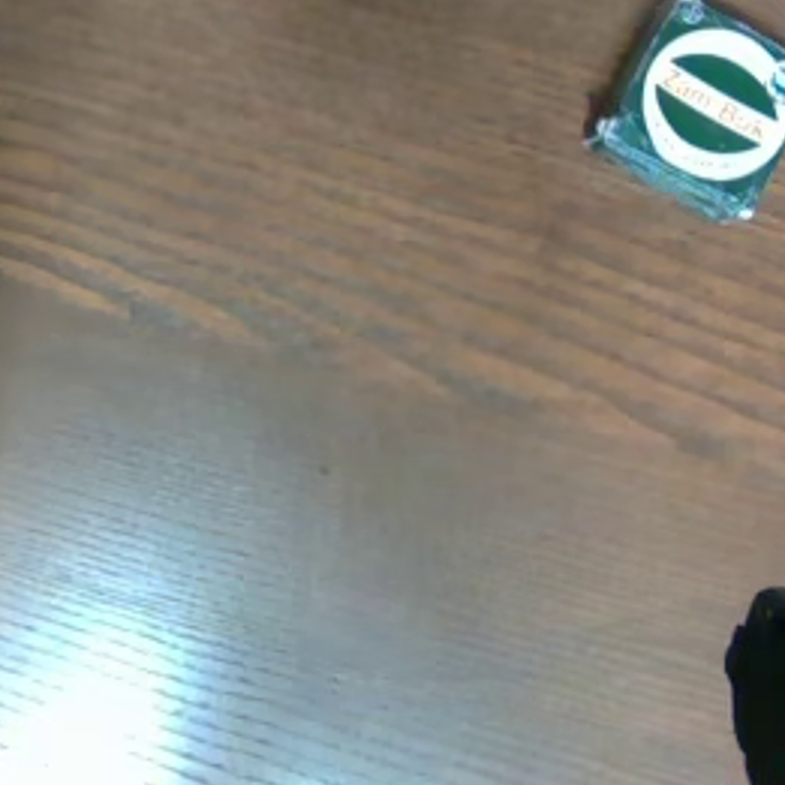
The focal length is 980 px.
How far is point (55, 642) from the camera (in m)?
0.38
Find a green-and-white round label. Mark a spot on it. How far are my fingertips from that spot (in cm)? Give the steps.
Where the fingertips would meet: pixel (242, 648), depth: about 9.5 cm
Green-and-white round label: pixel (720, 88), depth: about 35.7 cm
Ahead = object depth - fingertip depth = 35.7 - 9.5 = 26.2 cm
Right of the fingertips: about 17.3 cm
Down from the fingertips: about -11.3 cm
Straight-line distance = sqrt(ahead^2 + right^2 + down^2) = sqrt(26.2^2 + 17.3^2 + (-11.3)^2) = 33.4 cm
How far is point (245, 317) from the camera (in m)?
0.38
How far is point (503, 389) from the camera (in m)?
0.38
